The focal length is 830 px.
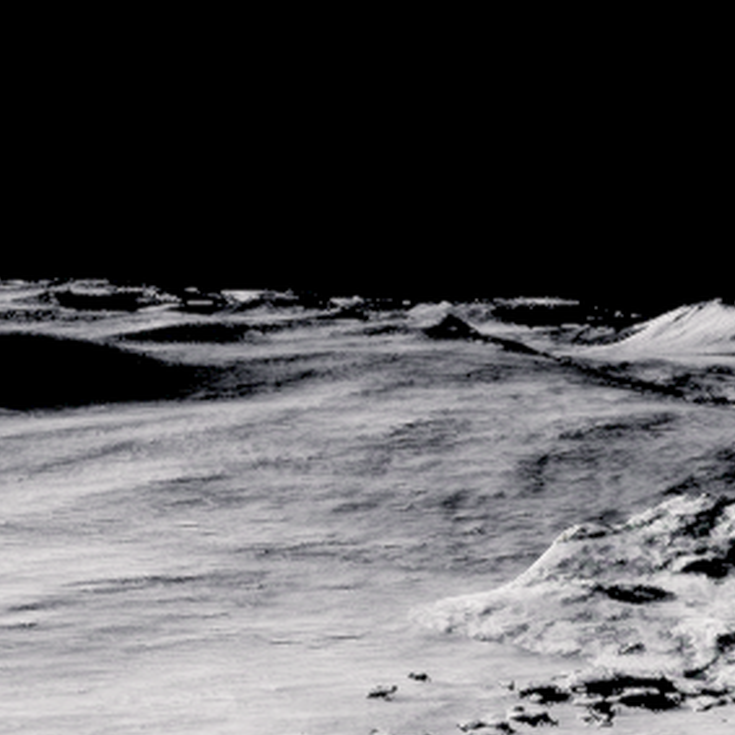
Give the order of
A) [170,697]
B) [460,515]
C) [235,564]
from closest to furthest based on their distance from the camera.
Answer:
[170,697] < [235,564] < [460,515]

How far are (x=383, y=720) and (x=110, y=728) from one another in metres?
5.31

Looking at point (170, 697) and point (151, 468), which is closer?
point (170, 697)

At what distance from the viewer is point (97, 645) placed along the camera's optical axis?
25407 millimetres

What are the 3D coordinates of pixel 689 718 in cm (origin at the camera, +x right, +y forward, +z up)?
(703, 1633, -773)

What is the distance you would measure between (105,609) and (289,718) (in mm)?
16452

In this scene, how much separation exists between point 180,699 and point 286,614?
40.9ft

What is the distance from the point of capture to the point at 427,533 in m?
52.7

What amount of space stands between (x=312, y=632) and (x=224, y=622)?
11.0 ft

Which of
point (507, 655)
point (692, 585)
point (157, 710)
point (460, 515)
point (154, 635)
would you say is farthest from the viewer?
point (460, 515)

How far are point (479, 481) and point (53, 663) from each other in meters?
49.4

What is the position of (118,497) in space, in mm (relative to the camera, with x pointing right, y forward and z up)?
(-18268, 66083, -10589)

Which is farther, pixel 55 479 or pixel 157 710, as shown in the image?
pixel 55 479

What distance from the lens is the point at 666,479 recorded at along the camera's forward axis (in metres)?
68.7

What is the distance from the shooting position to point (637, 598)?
3094cm

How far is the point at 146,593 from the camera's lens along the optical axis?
114ft

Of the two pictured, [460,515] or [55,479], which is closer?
[460,515]

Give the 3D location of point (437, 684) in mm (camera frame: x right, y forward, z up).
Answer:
(1765, 20560, -8341)

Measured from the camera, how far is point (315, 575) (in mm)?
40065

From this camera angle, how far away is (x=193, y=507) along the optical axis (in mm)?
60800

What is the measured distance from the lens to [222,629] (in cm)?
2803

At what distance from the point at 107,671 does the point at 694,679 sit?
1641 cm

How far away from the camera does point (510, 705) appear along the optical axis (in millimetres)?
17999
